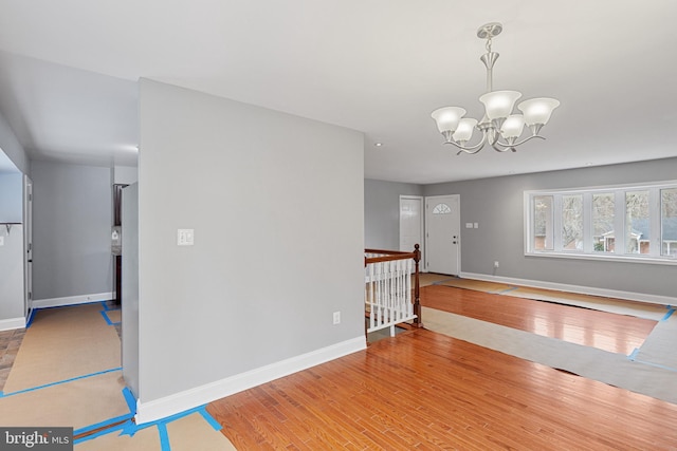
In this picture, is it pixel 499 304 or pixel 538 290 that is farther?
pixel 538 290

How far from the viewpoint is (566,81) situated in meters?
2.39

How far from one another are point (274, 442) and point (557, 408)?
2030mm

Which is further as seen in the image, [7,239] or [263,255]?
[7,239]

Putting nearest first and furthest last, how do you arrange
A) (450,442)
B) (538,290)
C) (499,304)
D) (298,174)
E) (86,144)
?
(450,442) → (298,174) → (86,144) → (499,304) → (538,290)

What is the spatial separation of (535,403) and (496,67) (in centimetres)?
243

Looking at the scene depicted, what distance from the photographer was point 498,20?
1651 millimetres

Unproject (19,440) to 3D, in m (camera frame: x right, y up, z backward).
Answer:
(-2.03, -1.37, -2.11)

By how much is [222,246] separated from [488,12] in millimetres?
2278

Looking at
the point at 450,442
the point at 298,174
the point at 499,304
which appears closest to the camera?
the point at 450,442

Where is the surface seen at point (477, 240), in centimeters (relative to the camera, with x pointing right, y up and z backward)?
(322, -34, -766)

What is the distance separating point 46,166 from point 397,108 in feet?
18.7

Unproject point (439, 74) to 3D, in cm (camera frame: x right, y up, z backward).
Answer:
(69, 103, -226)

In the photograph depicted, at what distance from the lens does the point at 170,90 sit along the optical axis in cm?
238

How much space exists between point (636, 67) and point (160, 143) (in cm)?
323

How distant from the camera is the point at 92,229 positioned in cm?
562

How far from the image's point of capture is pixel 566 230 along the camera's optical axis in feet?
21.2

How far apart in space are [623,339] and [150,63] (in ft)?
17.5

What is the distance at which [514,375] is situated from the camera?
2.95 m

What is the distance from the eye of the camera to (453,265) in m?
8.14

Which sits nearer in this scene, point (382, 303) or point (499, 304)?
point (382, 303)

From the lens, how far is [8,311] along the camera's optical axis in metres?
4.19

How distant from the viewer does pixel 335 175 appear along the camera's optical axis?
3385mm
